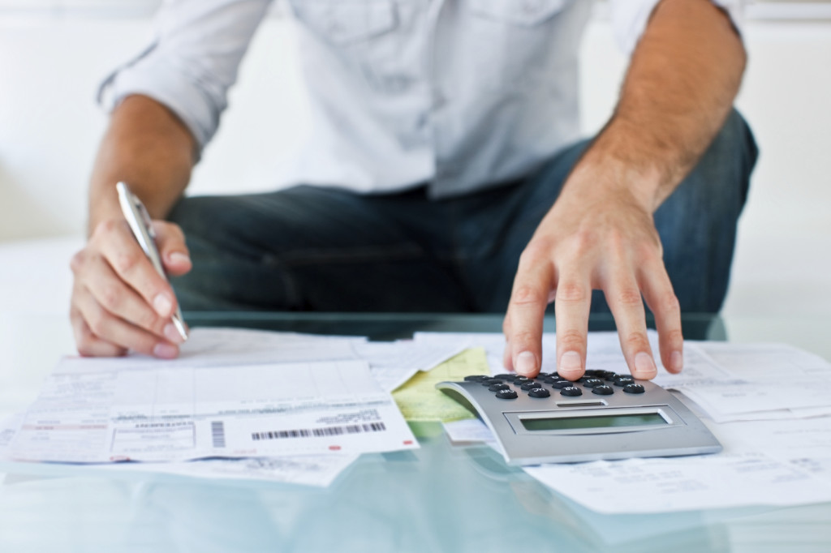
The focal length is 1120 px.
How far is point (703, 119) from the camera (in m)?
0.88
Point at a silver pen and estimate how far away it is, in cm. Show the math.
Position in the image: (145, 240)
Edge pixels: (120, 182), (187, 338)
Size in pixels = √((187 - 120)² + (338 - 182)²) = 170 px
Real size ≈ 11.4 cm
Depth = focal length × real size / size in pixels = 1120 × 11.4 / 170 = 75.1 cm
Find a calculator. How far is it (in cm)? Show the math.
Position in the image: (581, 417)
Edge pixels: (437, 387), (721, 444)
Size in pixels = √((721 - 437)² + (444 - 387)²) = 290 px
Real size ≈ 14.3 cm
Depth = focal length × real size / size in pixels = 1120 × 14.3 / 290 = 55.2 cm
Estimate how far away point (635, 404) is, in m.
0.56
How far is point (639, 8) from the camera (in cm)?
98.6
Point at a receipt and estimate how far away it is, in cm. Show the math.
Position in the image: (212, 413)
Edge pixels: (23, 422), (394, 406)
Size in pixels = √((394 - 23)² + (422 - 406)²) = 371 px
Real size ≈ 19.6 cm
Depth = focal length × real size / size in pixels = 1120 × 19.6 / 371 = 59.2 cm
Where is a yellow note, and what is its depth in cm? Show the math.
Position in the image: (434, 400)
Edge pixels: (403, 414), (484, 355)
Size in pixels = √((484 - 403)² + (414 - 355)²) = 100 px
Real size ≈ 5.6 cm
Depth = focal length × real size / size in pixels = 1120 × 5.6 / 100 = 62.7 cm
